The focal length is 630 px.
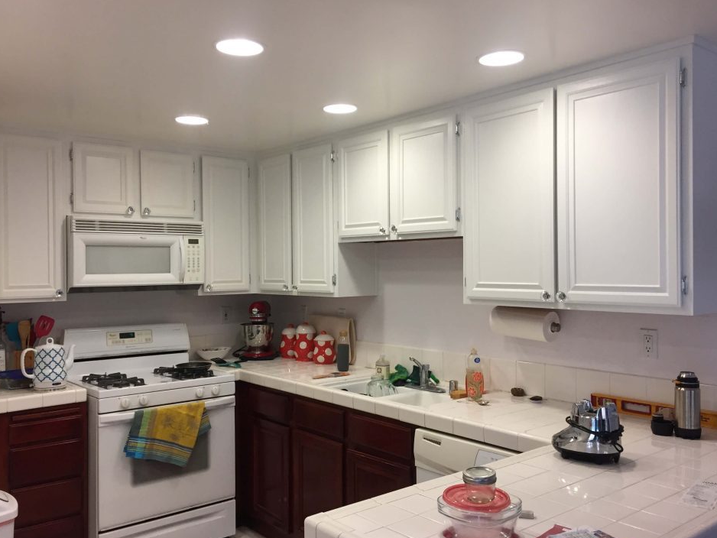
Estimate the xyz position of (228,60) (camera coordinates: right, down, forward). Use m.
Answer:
(-0.47, -0.75, 2.27)

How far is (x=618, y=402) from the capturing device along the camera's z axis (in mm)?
2625

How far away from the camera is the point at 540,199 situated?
253 centimetres

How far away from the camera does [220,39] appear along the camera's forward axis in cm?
206

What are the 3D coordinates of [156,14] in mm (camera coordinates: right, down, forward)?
(-595, -750, 1852)

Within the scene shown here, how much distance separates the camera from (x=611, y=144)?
2.31 m

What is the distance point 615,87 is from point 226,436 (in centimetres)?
260

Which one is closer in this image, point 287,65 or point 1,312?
point 287,65

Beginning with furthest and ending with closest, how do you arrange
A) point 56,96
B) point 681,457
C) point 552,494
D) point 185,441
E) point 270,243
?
point 270,243
point 185,441
point 56,96
point 681,457
point 552,494

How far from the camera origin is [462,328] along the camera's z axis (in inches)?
129

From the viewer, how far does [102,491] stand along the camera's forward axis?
308cm

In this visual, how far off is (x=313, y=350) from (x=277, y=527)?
1075 mm

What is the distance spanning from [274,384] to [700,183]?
2242 millimetres

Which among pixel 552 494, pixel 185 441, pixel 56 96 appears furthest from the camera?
pixel 185 441

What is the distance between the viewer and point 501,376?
308cm

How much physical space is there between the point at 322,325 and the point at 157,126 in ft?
5.31

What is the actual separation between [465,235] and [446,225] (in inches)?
4.7

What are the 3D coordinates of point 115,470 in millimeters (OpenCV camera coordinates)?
(-1201, 997, 3114)

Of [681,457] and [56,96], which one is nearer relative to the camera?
[681,457]

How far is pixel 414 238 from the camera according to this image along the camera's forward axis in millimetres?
3096

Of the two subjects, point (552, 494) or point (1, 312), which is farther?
point (1, 312)

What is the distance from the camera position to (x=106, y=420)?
3.08 meters

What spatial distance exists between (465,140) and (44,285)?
89.5 inches
